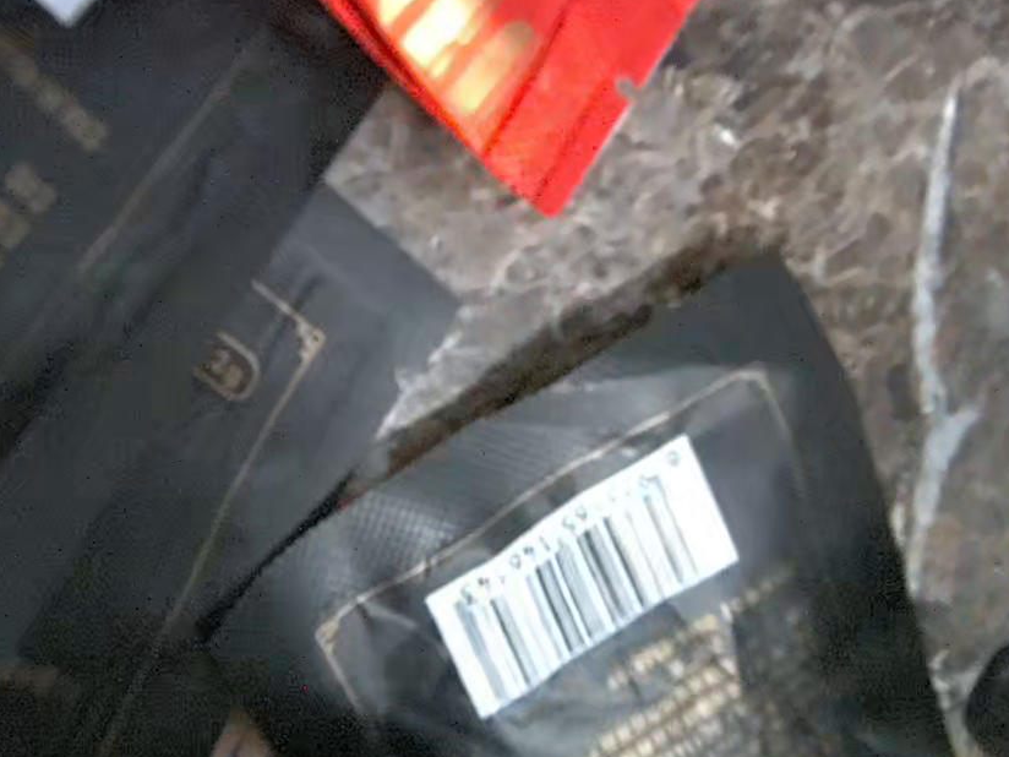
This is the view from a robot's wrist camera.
The real-world width of the barcode seen at (x=632, y=540) is close to 1.5cm.
The overall length of the barcode seen at (x=632, y=540) works out to 3.4cm.
